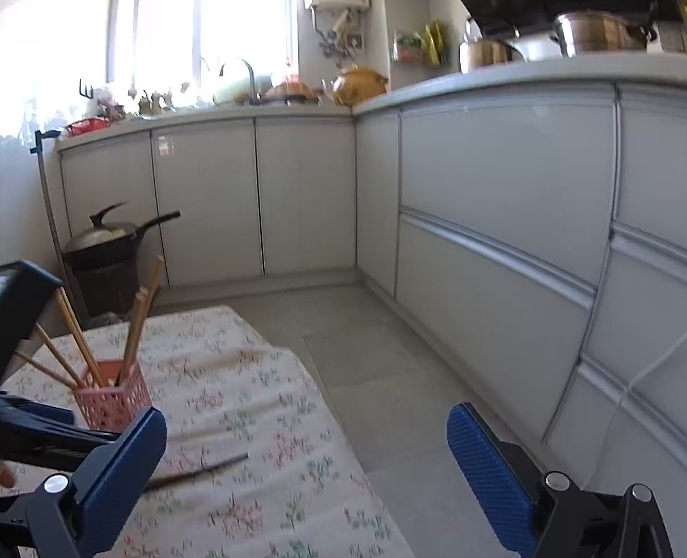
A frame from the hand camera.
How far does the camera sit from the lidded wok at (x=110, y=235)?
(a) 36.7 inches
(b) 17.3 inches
(a) 36.7 inches

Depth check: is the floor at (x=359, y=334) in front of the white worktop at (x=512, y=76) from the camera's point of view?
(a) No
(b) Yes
(a) No

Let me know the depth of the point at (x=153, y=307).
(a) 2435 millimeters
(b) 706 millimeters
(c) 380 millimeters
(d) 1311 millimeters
(d) 1311 millimeters

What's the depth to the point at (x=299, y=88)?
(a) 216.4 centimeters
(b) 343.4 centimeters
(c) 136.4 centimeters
(c) 136.4 centimeters

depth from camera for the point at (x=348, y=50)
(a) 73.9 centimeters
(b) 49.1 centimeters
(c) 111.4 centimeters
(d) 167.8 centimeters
(d) 167.8 centimeters

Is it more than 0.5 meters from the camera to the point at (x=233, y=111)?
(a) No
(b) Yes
(b) Yes

